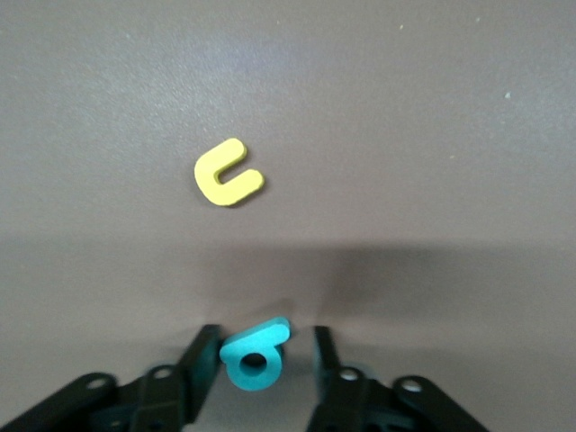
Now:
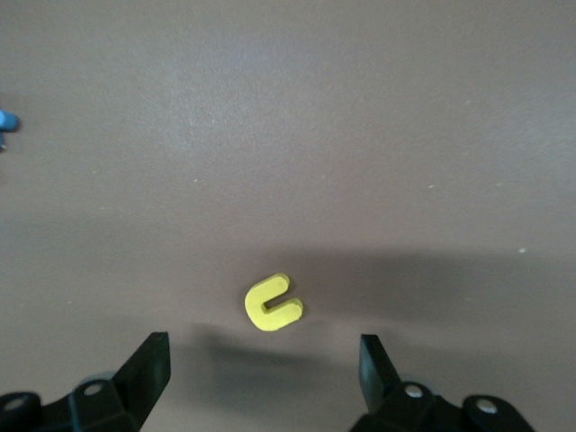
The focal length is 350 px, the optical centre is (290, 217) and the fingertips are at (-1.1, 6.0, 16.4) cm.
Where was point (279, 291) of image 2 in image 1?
[235, 155]
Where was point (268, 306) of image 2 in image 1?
[222, 178]
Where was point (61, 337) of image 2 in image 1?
out of view
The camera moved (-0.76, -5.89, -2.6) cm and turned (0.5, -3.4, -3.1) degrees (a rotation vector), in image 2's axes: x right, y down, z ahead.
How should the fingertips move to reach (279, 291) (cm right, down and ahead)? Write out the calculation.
Same point in image 1: (235, 155)
Lens distortion: small
Without the rotation = (235, 155) rotated by (-0.5, 3.4, 3.1) degrees = (259, 156)
Parallax in y = 156 − 291 = -135 px
Pixels from centre = 156 − 217 = -61 px
Depth = (focal length × move down − pixels from centre × move ahead) / parallax = (350 × (-5.89) − (-61) × (-2.6)) / (-135) = (-2061.5 − 158.6) / (-135) = -2220.1 / (-135) = 16.4 cm
Right of the camera = (x − centre x) × depth / focal length = (279 − 290) × 16.4 / 350 = -0.5 cm
Down from the camera = (y − centre y) × depth / focal length = (291 − 217) × 16.4 / 350 = 3.5 cm
From the fingertips = (right, down, depth) − fingertips = (-0.5, 3.5, 16.4) − (-1.1, 6.0, 16.4) = (0.6, -2.5, 0.0) cm
If I closed now, would that point be between the fingertips? no
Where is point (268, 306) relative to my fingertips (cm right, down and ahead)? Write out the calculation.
Same point in image 1: (222, 178)
Lens distortion: small
Without the rotation = (222, 178) rotated by (-0.5, 3.4, 3.1) degrees = (245, 178)
Parallax in y = 178 − 306 = -128 px
Pixels from centre = 178 − 217 = -39 px
Depth = (focal length × move down − pixels from centre × move ahead) / parallax = (350 × (-5.89) − (-39) × (-2.6)) / (-128) = (-2061.5 − 101.4) / (-128) = -2162.9 / (-128) = 16.9 cm
Right of the camera = (x − centre x) × depth / focal length = (268 − 290) × 16.9 / 350 = -1.1 cm
Down from the camera = (y − centre y) × depth / focal length = (306 − 217) × 16.9 / 350 = 4.3 cm
From the fingertips = (right, down, depth) − fingertips = (-1.1, 4.3, 16.9) − (-1.1, 6.0, 16.4) = (0.0, -1.7, 0.5) cm
If I closed now, would that point be between the fingertips? maybe
